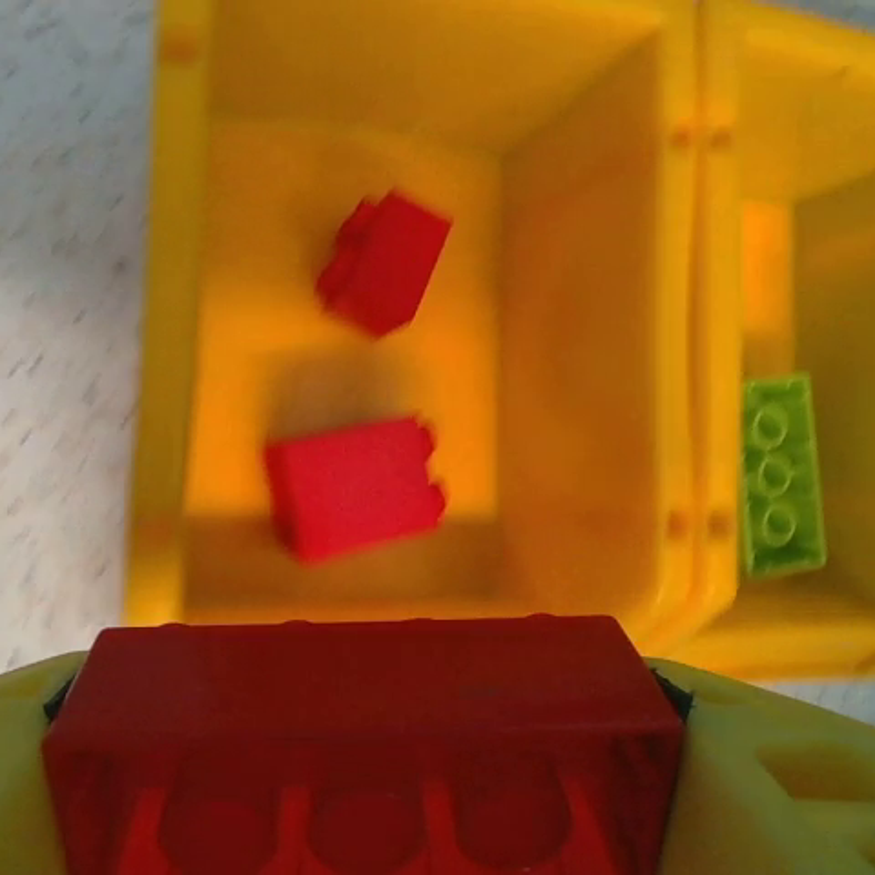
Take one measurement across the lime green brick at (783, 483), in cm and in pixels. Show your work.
Actual size: about 6.3 cm
Endpoints: (783, 378), (783, 571)
Size in pixels = 571 - 378 = 193 px
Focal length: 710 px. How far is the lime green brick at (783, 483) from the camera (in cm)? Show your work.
Depth = focal length * actual size / size in pixels = 710 * 6.3 / 193 = 23.2 cm
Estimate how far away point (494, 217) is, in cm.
22.6
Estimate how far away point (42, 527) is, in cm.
19.4
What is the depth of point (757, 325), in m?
0.252
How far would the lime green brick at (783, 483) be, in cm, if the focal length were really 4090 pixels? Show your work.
Depth = focal length * actual size / size in pixels = 4090 * 6.3 / 193 = 133.5 cm
